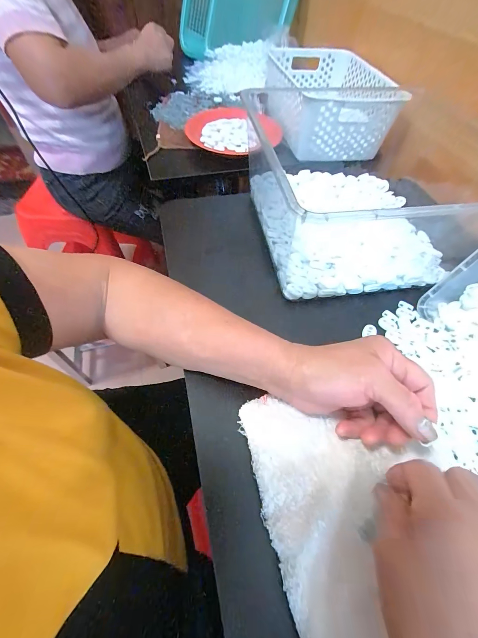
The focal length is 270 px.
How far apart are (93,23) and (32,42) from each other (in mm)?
594

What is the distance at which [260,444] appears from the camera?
24.2cm

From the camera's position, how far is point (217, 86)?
751 mm

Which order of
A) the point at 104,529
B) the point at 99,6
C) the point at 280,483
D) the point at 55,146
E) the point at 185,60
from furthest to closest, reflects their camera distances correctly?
the point at 185,60
the point at 99,6
the point at 55,146
the point at 280,483
the point at 104,529

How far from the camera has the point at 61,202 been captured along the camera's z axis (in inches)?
31.81

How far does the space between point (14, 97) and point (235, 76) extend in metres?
0.557

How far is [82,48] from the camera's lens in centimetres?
53.4

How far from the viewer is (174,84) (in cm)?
77.2

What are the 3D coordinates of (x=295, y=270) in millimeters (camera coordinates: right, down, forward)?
(76, -65, 364)

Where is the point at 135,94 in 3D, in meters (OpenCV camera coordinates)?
(-0.239, -0.517, 0.632)

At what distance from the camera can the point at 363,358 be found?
21.0 cm

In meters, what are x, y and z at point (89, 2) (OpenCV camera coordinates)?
(-0.415, -0.878, 0.760)

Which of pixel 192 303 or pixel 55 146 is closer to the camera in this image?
pixel 192 303

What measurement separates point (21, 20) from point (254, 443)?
29.20 inches

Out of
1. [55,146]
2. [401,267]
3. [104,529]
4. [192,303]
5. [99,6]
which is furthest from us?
[99,6]

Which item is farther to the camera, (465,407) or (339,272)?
(339,272)

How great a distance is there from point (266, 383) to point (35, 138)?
80.2cm

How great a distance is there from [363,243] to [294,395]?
262 millimetres

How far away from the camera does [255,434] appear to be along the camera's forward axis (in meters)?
0.249

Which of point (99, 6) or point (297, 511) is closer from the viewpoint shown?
point (297, 511)

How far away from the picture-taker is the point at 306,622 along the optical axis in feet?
0.592

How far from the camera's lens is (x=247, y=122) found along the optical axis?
0.586m

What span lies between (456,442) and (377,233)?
0.898 feet
